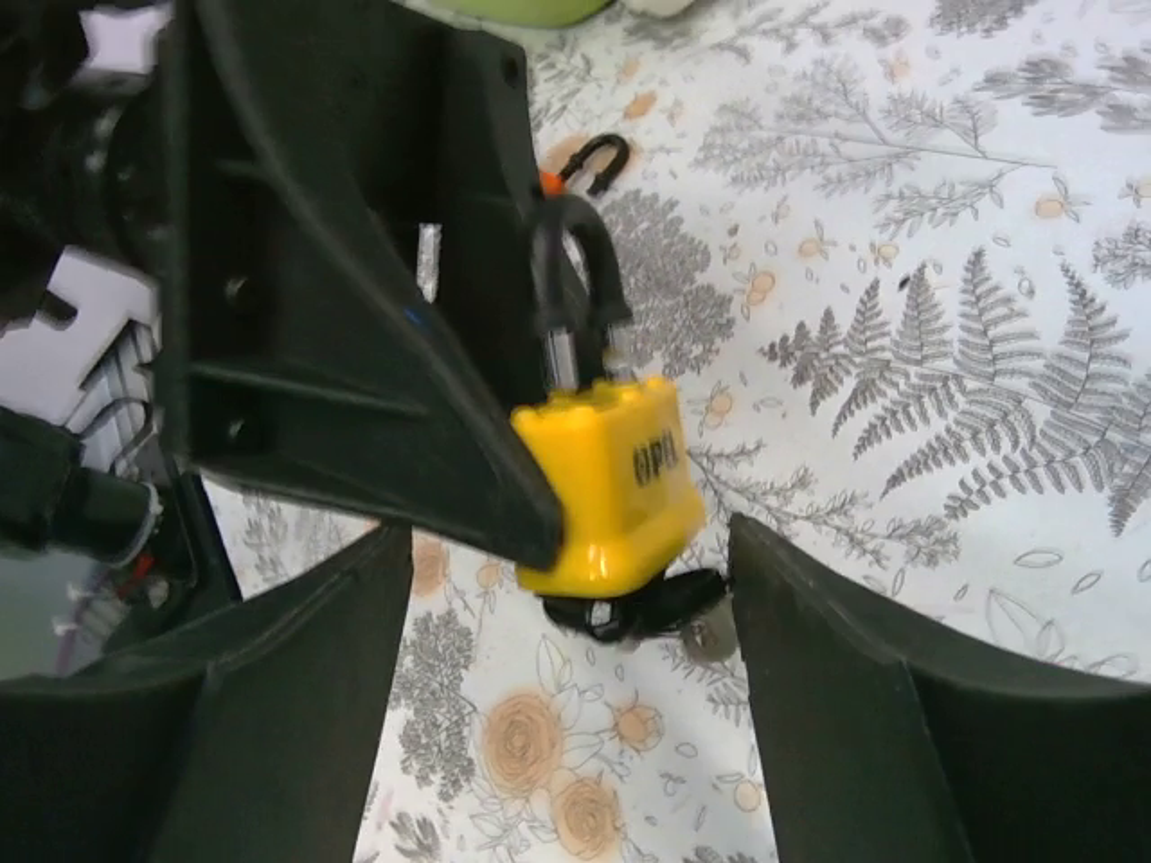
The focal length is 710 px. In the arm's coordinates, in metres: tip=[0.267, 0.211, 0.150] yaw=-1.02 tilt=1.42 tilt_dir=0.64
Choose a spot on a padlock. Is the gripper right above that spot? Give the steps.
Padlock: at (605, 441)
Going straight down, the gripper lands at: (569, 530)
Offset right in the picture ≈ 0.020 m
Offset up in the picture ≈ 0.006 m
Picture right, in the arm's axes = (cos(yaw), sin(yaw)) = (cos(-1.02), sin(-1.02)) = (0.523, -0.852)
Picture up, in the arm's axes = (-sin(yaw), cos(yaw)) = (0.852, 0.523)
Move = offset right × picture right + offset up × picture up = 0.020 × (0.523, -0.852) + 0.006 × (0.852, 0.523) = (0.016, -0.014) m
New position = tip + move = (0.267, 0.211) + (0.016, -0.014) = (0.283, 0.197) m
Length of the move = √(0.016² + (-0.014)²) = 0.021 m
Lined up (within 0.02 m)? 0.021 ≥ 0.02, so no
